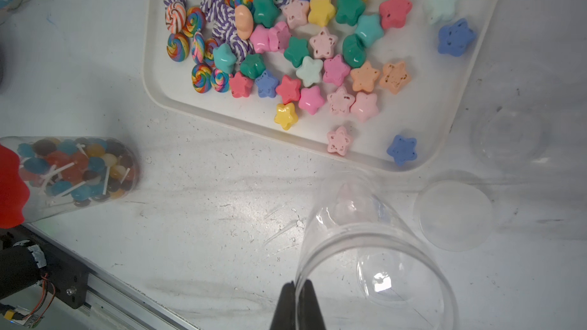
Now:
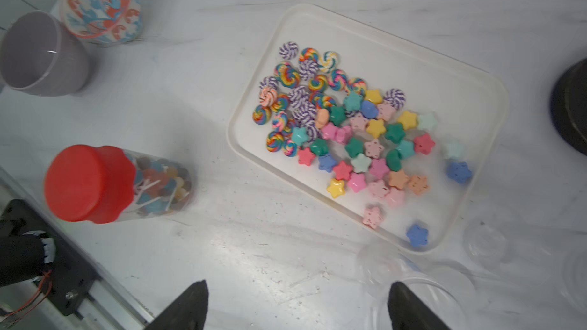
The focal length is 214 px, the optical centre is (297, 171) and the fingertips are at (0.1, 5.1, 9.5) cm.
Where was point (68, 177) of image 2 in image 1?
out of view
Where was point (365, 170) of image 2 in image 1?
[318, 80]
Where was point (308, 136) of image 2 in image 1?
[236, 55]
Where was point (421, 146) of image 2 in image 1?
[390, 15]
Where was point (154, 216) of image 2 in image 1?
[98, 202]
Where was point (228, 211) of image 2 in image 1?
[179, 178]
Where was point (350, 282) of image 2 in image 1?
[329, 226]
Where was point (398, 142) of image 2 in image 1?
[356, 22]
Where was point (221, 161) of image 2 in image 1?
[155, 122]
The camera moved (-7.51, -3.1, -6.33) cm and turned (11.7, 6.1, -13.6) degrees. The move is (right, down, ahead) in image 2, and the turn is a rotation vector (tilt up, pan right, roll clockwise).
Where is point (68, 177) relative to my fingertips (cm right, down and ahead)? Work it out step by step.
Match in image 1: out of view, so can't triangulate
Depth ≈ 19.1 cm
Right of the camera = (x - centre x) * depth / focal length = (68 - 297) * 19.1 / 214 = -20.4 cm
Down from the camera = (y - centre y) * depth / focal length = (177 - 171) * 19.1 / 214 = 0.5 cm
Offset = (right, down, depth) - fingertips = (-20.4, 0.5, 19.1) - (0.1, 5.1, 9.5) = (-20.5, -4.6, 9.6) cm
Between the fingers? no
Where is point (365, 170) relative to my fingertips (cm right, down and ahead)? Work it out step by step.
Match in image 1: (318, 80)
Lens distortion: small
Without the rotation = (318, 80) rotated by (-11.7, -6.1, 13.6) degrees = (309, 133)
Parallax in x = 309 - 365 = -56 px
Pixels from centre = 309 - 297 = 12 px
Depth = (focal length * move right - pixels from centre * move ahead) / parallax = (214 * (-7.51) - 12 * (-6.33)) / (-56) = (-1607.14 - (-75.96)) / (-56) = -1531.18 / (-56) = 27.3 cm
Right of the camera = (x - centre x) * depth / focal length = (365 - 297) * 27.3 / 214 = 8.7 cm
Down from the camera = (y - centre y) * depth / focal length = (170 - 171) * 27.3 / 214 = -0.1 cm
Offset = (right, down, depth) - fingertips = (8.7, -0.1, 27.3) - (0.1, 5.1, 9.5) = (8.6, -5.2, 17.8) cm
Between the fingers? no
